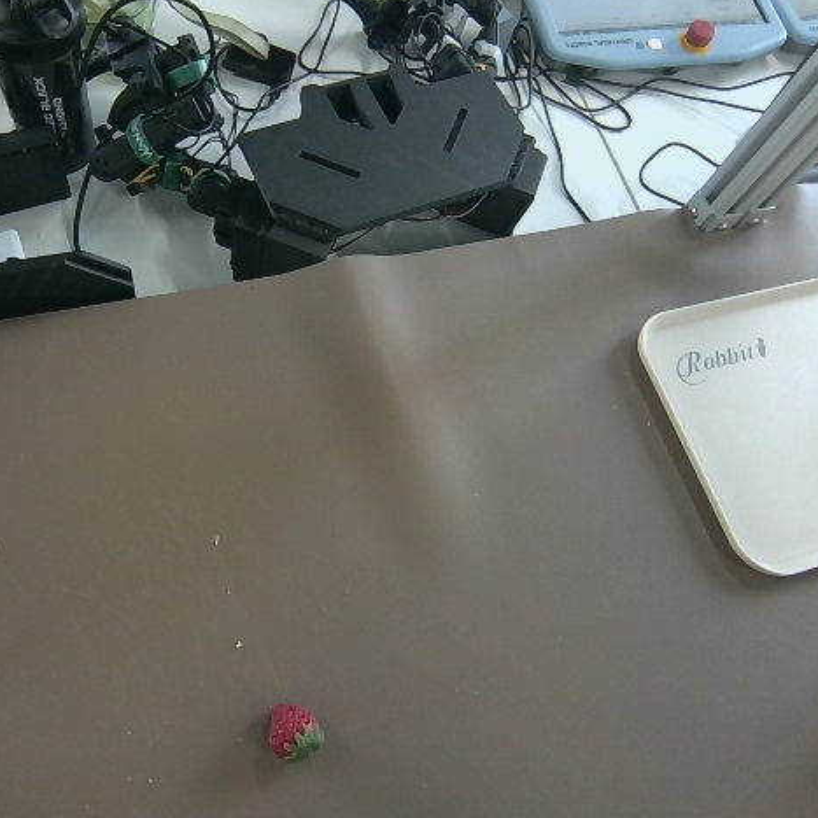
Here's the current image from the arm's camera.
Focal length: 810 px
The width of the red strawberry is thirty-two millimetres.
